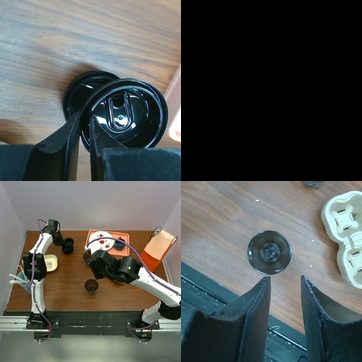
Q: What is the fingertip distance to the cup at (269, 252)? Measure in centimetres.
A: 29.9
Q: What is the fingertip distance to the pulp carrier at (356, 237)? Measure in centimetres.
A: 29.0
